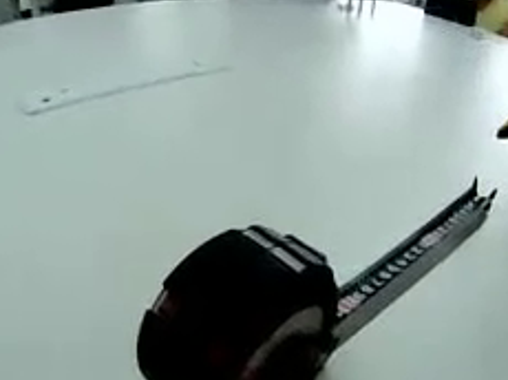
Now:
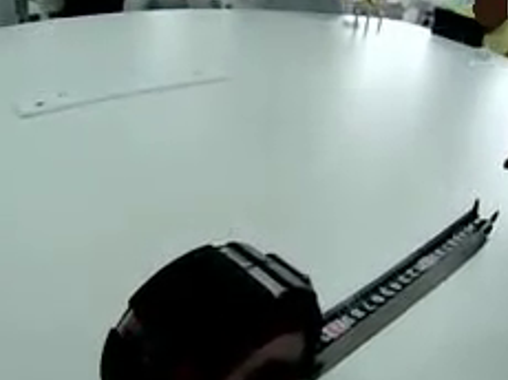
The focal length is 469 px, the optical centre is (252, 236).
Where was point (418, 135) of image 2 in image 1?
[416, 116]
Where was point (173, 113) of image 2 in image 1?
[176, 104]
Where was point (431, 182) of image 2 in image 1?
[431, 162]
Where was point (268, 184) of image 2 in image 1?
[274, 169]
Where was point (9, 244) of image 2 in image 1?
[28, 238]
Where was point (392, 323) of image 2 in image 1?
[400, 297]
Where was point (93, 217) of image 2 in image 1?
[108, 208]
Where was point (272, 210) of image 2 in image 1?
[280, 195]
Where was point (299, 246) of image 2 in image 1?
[307, 228]
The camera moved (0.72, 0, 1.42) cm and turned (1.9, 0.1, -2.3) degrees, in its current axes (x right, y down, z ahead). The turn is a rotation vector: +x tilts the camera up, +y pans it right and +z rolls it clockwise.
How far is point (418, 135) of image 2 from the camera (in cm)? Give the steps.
In image 1: (416, 116)
Lens distortion: too large to triangulate
Estimated depth ≈ 56.0 cm
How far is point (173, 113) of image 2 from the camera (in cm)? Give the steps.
In image 1: (176, 104)
Lens distortion: too large to triangulate
Estimated depth ≈ 50.6 cm
